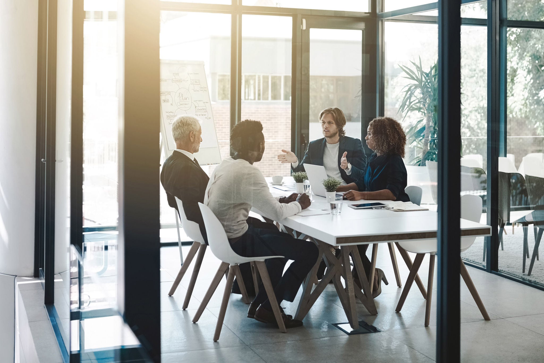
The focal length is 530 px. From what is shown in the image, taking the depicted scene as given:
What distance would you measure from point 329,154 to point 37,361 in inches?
88.8

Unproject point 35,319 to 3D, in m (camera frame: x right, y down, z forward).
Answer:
(-1.73, 1.02, 3.89)

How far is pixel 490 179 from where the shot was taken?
2.94 m

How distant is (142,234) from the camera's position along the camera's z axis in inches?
64.3

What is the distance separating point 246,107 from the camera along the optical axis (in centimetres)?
218

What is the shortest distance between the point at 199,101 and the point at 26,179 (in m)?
3.49

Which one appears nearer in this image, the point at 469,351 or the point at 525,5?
the point at 469,351

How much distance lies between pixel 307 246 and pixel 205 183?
123 centimetres

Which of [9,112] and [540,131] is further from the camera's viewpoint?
[9,112]

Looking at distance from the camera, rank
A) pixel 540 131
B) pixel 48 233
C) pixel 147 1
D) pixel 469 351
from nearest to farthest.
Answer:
1. pixel 147 1
2. pixel 469 351
3. pixel 540 131
4. pixel 48 233

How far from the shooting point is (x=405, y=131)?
2.34 metres

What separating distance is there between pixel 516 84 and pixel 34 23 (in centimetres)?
412

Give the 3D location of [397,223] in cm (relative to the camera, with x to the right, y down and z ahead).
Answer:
(68, 23, 287)

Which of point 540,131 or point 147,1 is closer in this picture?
point 147,1

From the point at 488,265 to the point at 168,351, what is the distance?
170cm

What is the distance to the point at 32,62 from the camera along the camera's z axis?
4.88 meters

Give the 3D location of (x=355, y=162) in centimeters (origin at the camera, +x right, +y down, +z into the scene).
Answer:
(44, -10, 278)

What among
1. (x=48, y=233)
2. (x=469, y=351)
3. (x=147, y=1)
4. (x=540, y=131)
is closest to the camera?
(x=147, y=1)

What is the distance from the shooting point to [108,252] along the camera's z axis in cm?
204

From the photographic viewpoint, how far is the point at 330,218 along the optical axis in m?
3.17

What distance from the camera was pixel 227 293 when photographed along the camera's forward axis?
2863 millimetres

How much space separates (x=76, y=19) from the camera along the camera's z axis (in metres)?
3.25

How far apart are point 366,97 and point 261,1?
704mm
